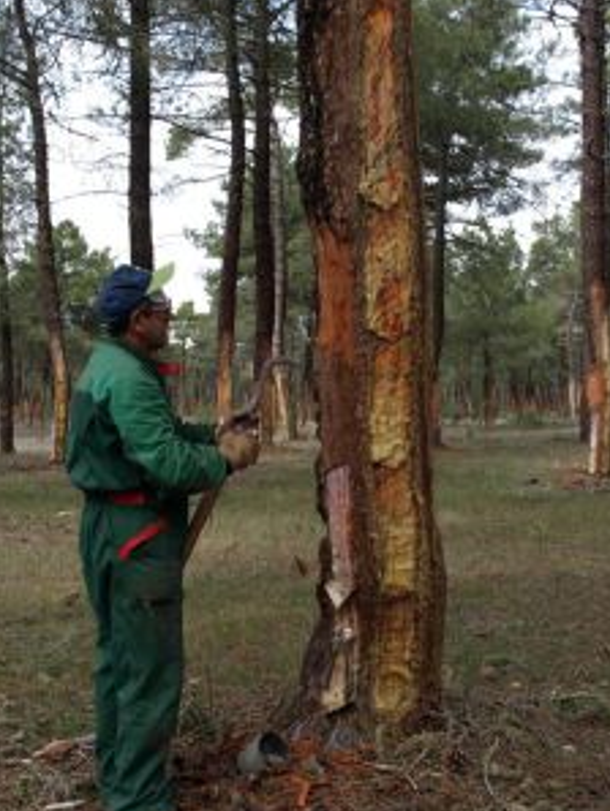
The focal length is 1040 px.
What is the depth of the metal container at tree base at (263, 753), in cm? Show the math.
Endpoints: (238, 753), (289, 753)
Physical size ~ 18.6 cm
Apparent size = 289 - 238 = 51 px
Depth = focal length * physical size / apparent size = 1040 * 18.6 / 51 = 379.3 cm
